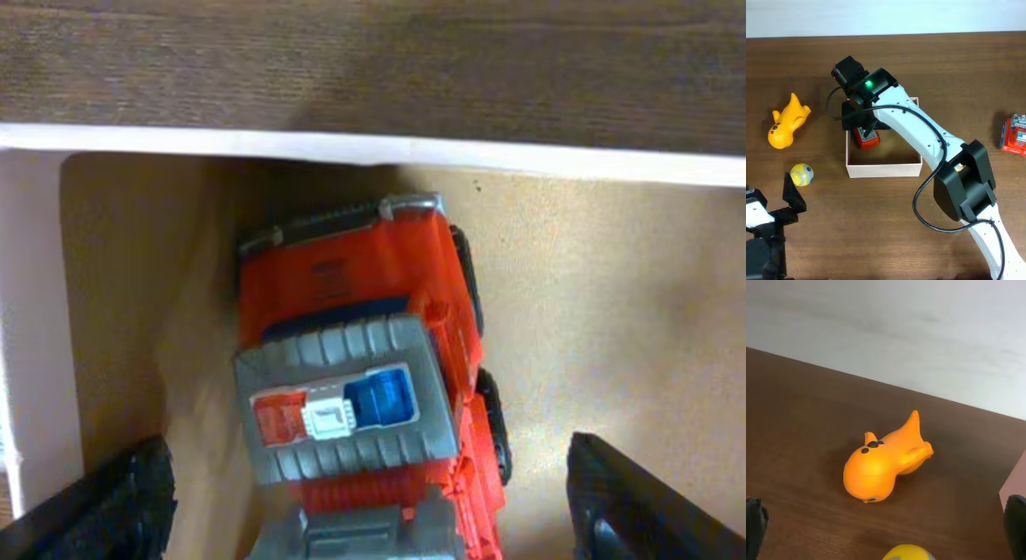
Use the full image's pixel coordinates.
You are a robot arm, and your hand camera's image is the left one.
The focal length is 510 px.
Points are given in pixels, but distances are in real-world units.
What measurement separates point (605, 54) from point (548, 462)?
4.95 inches

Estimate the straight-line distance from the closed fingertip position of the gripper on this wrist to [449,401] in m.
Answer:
0.02

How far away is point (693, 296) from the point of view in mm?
152

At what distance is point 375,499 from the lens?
0.10 metres

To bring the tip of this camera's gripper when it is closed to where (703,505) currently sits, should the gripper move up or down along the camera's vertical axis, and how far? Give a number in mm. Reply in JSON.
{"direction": "down", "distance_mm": 39}

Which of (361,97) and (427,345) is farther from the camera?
(361,97)

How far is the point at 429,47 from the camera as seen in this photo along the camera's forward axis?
14.3cm

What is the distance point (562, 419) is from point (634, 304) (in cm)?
4.3

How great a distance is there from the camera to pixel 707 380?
0.517 feet

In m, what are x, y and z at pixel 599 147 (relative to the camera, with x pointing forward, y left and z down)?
(0.145, -0.064, -0.038)

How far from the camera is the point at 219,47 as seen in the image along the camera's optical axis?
0.489 ft

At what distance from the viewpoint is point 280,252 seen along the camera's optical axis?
10.9 centimetres

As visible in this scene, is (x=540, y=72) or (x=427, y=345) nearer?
(x=427, y=345)

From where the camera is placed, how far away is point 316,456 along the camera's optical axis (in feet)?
0.31

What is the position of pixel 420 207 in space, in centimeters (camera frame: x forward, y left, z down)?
(11.3, -1.0, -1.6)

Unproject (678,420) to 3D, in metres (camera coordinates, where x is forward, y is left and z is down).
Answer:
(0.161, -0.096, 0.044)

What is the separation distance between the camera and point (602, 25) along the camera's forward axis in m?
0.14

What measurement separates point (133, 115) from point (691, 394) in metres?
0.20

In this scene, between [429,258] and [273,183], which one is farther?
[273,183]

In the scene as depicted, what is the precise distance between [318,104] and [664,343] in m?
0.13

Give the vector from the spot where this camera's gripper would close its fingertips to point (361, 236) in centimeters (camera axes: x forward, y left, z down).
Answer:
(1.3, -0.1, -4.4)

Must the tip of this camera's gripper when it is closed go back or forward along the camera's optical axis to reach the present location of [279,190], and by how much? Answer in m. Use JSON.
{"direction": "forward", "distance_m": 0.058}

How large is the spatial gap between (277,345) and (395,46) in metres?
0.10

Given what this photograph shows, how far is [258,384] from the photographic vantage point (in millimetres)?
95

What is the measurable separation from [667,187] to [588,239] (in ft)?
0.08
